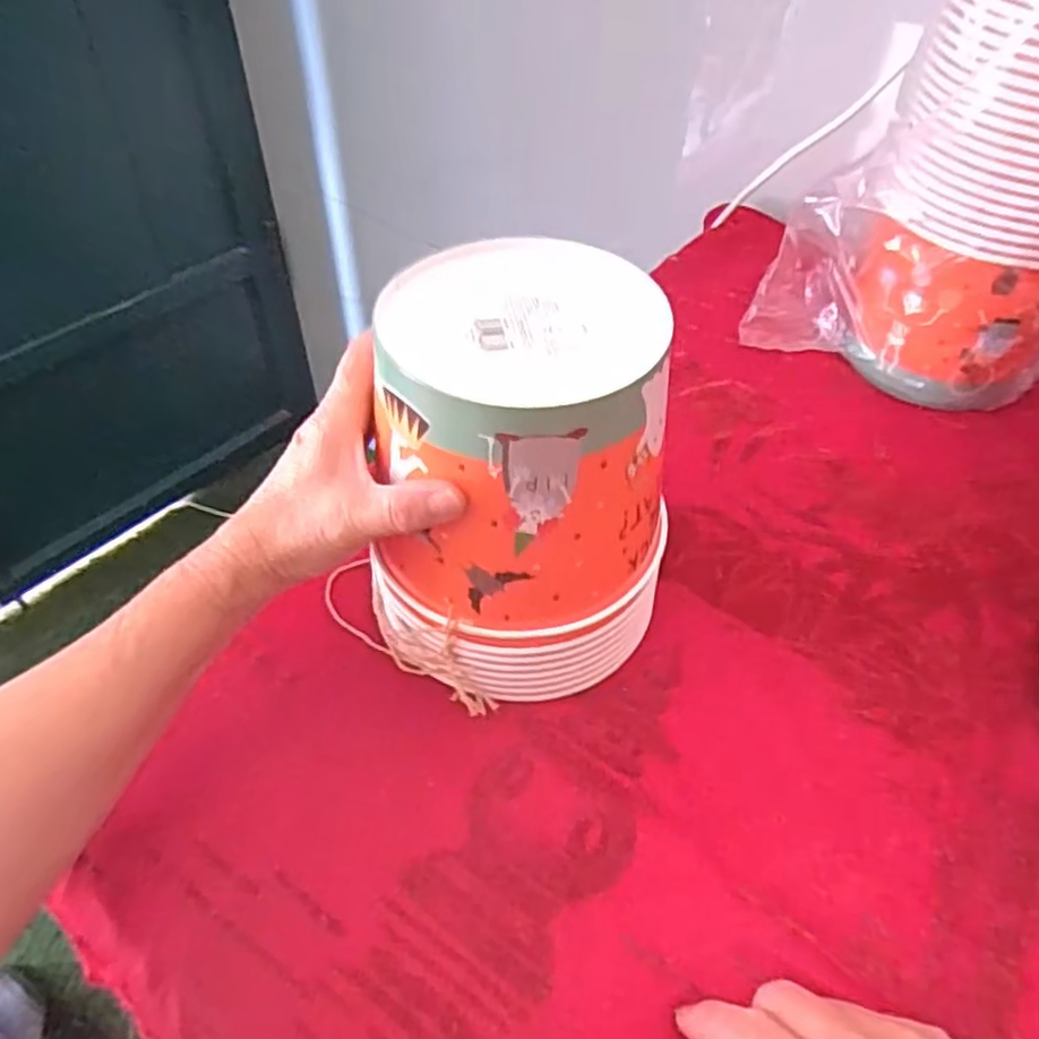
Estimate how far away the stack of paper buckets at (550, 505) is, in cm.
40.2
